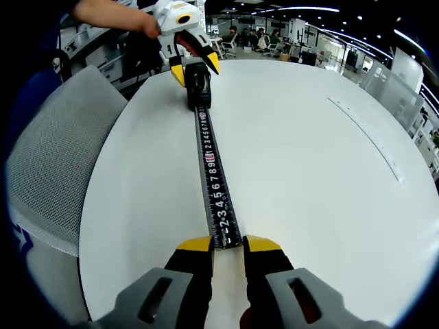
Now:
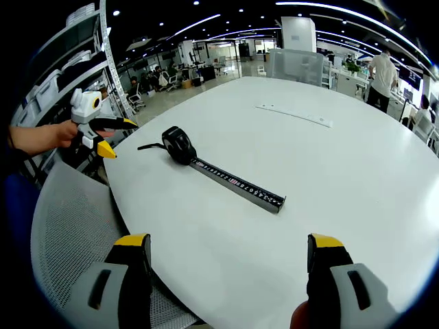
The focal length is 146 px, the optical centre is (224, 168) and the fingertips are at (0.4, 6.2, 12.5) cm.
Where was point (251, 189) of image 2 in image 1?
[214, 178]
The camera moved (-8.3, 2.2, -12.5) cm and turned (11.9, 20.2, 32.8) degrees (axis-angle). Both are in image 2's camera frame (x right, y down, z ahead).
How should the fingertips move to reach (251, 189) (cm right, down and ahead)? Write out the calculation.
Same point in image 1: (214, 178)
Lens distortion: small
Without the rotation = (214, 178) rotated by (-11.9, -20.2, -32.8) degrees = (178, 230)
Parallax in x = 178 - 251 = -73 px
Pixels from centre = 178 - 224 = -46 px
Depth = (focal length * move right - pixels from centre * move ahead) / parallax = (146 * (-8.3) - (-46) * (-12.5)) / (-73) = (-1211.8 - 575) / (-73) = -1786.8 / (-73) = 24.5 cm
Right of the camera = (x - centre x) * depth / focal length = (251 - 224) * 24.5 / 146 = 4.5 cm
Down from the camera = (y - centre y) * depth / focal length = (189 - 168) * 24.5 / 146 = 3.5 cm
From the fingertips = (right, down, depth) - fingertips = (4.5, 3.5, 24.5) - (0.4, 6.2, 12.5) = (4.1, -2.7, 12.0) cm
Between the fingers? no
